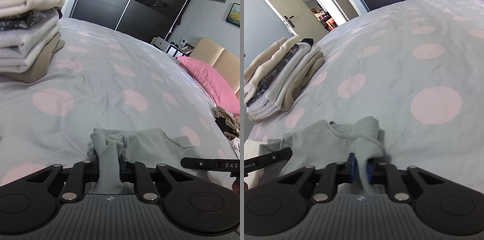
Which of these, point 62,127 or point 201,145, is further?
point 201,145

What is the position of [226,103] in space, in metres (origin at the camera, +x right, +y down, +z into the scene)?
(0.818, -0.131, 0.819)

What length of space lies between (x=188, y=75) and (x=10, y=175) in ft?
4.169

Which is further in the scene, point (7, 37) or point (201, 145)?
point (201, 145)

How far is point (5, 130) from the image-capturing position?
0.429ft

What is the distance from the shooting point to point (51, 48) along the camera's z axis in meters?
0.250

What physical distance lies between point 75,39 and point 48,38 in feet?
0.917

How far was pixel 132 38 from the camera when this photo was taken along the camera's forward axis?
1.243 metres

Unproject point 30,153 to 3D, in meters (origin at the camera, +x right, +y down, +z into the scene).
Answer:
(-0.104, 0.039, 0.133)

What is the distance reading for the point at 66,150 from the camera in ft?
0.522

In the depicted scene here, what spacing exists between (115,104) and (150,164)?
13.7 cm

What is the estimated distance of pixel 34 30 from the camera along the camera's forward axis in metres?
0.160

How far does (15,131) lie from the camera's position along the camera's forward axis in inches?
5.49

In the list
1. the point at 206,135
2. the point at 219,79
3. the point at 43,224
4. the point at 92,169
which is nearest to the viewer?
the point at 43,224

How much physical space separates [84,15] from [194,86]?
2.013 meters

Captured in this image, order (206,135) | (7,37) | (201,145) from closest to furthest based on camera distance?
(7,37), (201,145), (206,135)

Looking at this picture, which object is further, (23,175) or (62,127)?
(62,127)

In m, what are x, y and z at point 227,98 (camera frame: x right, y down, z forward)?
(0.851, -0.173, 0.833)

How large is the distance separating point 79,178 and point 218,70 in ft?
5.602

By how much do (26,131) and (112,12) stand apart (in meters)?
2.386

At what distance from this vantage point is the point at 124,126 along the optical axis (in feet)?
0.775

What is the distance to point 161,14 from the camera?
1821 millimetres

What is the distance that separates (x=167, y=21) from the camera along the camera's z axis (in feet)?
6.293
